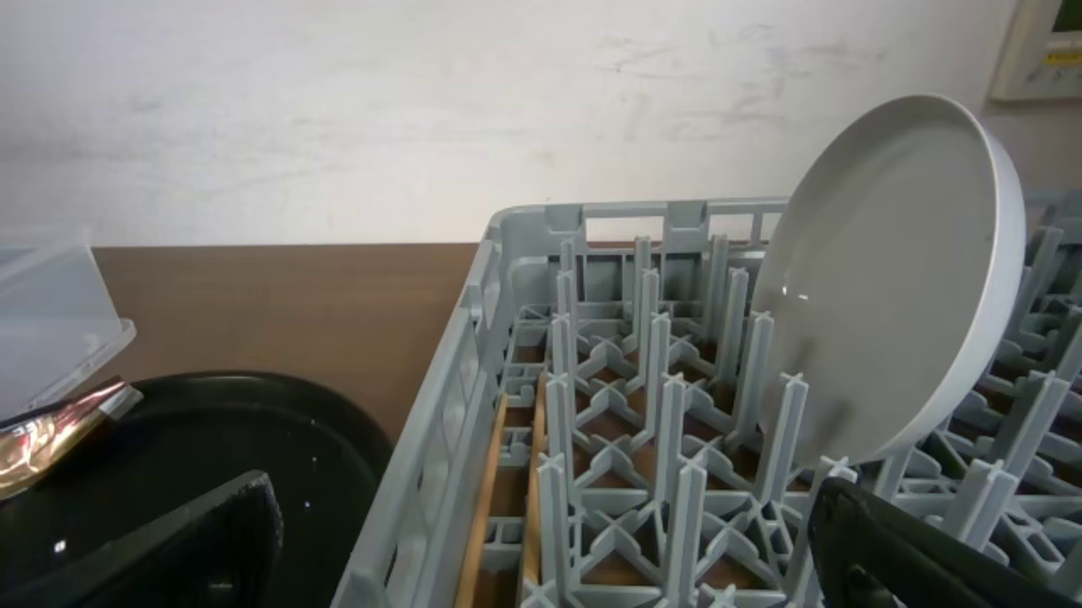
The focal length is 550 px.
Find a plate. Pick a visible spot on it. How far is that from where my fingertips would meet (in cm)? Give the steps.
Where the fingertips would meet: pixel (535, 503), depth ≈ 9.5 cm
Plate: pixel (895, 269), depth ≈ 26.8 cm
Ahead = object depth - fingertip depth = 26.8 - 9.5 = 17.3 cm
Right of the fingertips ≈ 17.7 cm
Down from the fingertips ≈ -5.1 cm
Distance = sqrt(ahead^2 + right^2 + down^2) = sqrt(17.3^2 + 17.7^2 + (-5.1)^2) = 25.3 cm
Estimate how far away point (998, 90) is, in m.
0.507
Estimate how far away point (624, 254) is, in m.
0.457
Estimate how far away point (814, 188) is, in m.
0.332
